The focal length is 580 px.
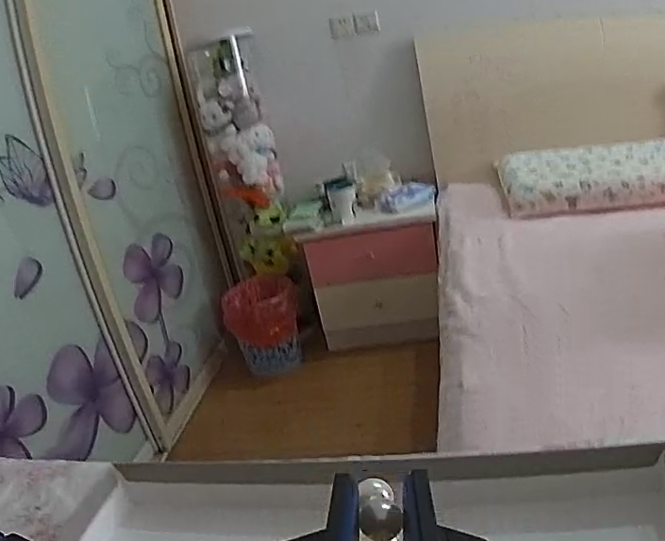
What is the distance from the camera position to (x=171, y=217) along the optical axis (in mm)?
1970

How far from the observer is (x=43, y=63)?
133.2cm

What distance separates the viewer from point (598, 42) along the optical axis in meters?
1.767

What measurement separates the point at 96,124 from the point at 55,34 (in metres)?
0.308

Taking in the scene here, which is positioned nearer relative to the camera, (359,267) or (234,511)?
(234,511)

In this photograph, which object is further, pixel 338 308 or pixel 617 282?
pixel 338 308

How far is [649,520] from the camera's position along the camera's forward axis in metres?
0.234

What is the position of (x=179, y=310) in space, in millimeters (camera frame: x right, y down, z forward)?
(-524, 127, 1947)

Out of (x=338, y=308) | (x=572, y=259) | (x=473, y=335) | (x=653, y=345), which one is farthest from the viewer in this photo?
(x=338, y=308)

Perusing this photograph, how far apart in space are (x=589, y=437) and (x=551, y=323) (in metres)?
0.344

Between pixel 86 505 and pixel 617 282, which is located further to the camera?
pixel 617 282

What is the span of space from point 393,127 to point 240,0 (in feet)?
2.503

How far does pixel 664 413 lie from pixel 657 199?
968mm

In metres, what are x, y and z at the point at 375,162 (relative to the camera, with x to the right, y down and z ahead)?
(0.149, -0.383, 2.042)

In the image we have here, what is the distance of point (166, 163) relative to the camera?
6.493 feet

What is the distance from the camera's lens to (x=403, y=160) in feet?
6.957

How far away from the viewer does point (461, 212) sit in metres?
1.747

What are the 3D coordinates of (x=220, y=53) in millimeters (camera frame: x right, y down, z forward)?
(-402, -771, 1939)

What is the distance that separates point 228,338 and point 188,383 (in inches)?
14.36

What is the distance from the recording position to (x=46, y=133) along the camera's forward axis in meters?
1.369

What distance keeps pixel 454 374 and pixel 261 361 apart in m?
1.092

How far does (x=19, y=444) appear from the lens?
1.142 metres

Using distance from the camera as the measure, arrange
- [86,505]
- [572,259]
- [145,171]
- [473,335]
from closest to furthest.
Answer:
[86,505]
[473,335]
[572,259]
[145,171]
